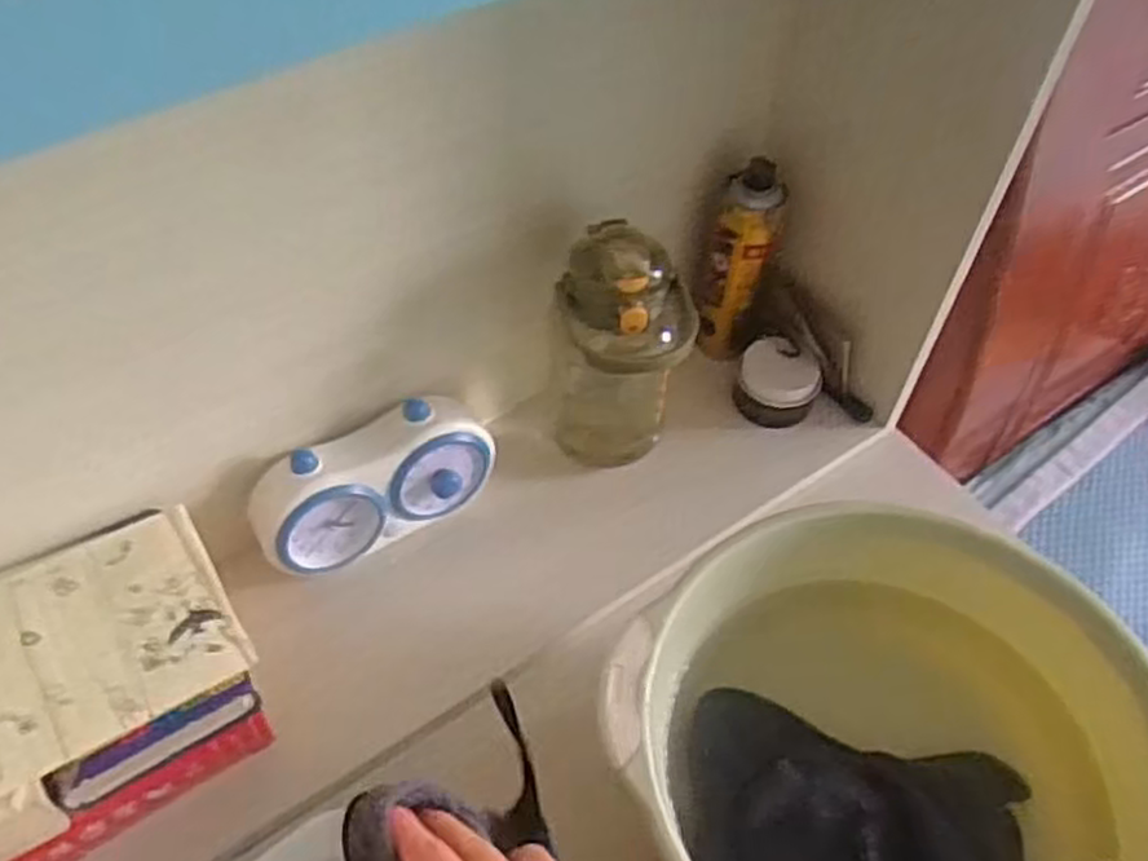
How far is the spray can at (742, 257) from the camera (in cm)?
75.2
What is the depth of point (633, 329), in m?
0.641
